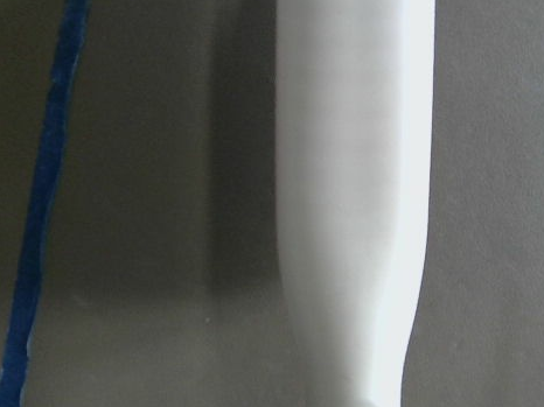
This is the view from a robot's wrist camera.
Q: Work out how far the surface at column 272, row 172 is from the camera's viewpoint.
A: Somewhere near 20.3 cm.
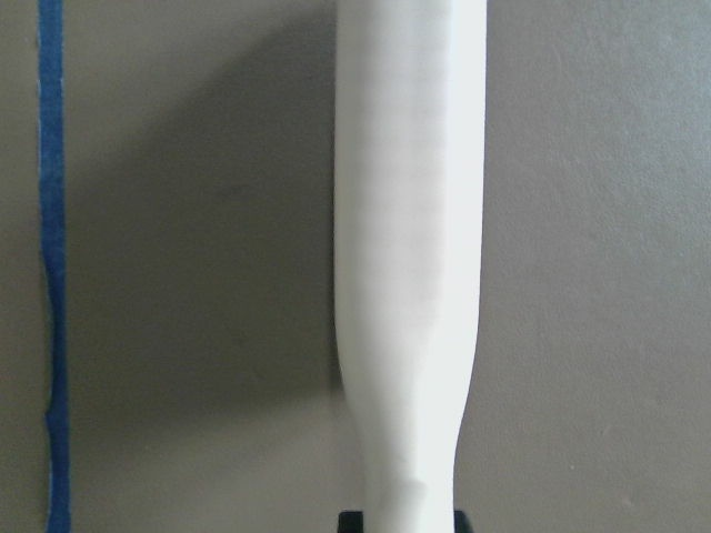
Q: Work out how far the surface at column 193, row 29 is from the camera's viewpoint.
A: Somewhere near 19.9 cm.
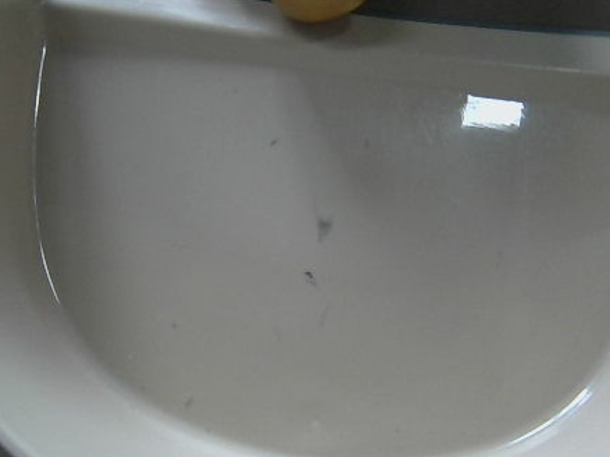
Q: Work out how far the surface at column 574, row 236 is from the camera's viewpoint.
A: Somewhere near 21.6 cm.
